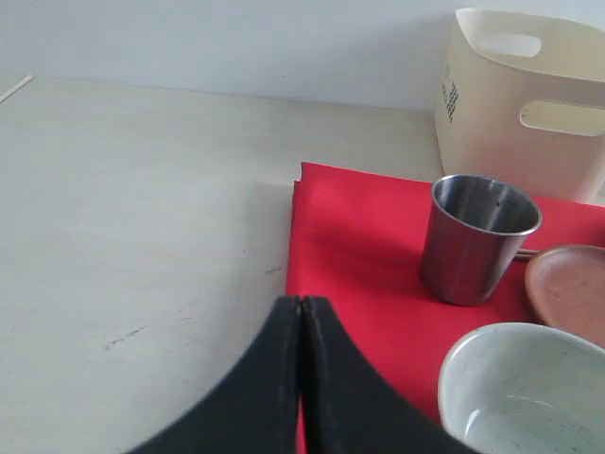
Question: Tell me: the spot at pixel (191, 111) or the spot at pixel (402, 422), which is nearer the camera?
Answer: the spot at pixel (402, 422)

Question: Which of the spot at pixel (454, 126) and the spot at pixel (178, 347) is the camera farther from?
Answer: the spot at pixel (454, 126)

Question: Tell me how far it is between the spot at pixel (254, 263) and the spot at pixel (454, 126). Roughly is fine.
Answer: 28 centimetres

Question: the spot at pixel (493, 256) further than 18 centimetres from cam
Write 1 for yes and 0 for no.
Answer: 1

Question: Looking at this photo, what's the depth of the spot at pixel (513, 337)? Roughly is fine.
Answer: 27 centimetres

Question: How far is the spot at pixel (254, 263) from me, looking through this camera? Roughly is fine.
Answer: 40 centimetres

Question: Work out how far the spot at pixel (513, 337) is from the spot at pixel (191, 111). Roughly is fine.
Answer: 49 centimetres

